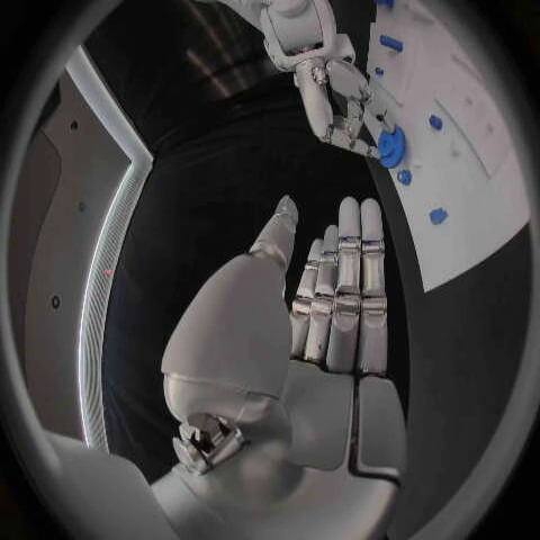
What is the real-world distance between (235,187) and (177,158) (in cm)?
83.7

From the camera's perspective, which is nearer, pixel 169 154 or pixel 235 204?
pixel 235 204

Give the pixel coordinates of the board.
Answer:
[485,191]

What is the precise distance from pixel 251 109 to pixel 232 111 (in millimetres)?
174

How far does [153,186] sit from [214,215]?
0.868 m

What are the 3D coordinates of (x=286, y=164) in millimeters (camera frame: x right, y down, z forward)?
(82, -510, 844)

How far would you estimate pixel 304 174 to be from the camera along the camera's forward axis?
0.794 meters

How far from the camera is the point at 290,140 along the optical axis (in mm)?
927

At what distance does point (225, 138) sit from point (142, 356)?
1.355m

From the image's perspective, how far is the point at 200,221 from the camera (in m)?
0.804

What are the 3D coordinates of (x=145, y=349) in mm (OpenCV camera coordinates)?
(-685, 343, 615)

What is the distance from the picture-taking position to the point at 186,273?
2.344 feet

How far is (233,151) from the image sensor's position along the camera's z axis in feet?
3.186

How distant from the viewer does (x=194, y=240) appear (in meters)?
0.770

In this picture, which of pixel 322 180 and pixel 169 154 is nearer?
pixel 322 180

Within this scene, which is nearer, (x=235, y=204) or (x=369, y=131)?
(x=369, y=131)

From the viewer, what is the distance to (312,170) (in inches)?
31.41

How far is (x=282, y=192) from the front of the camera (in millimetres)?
768
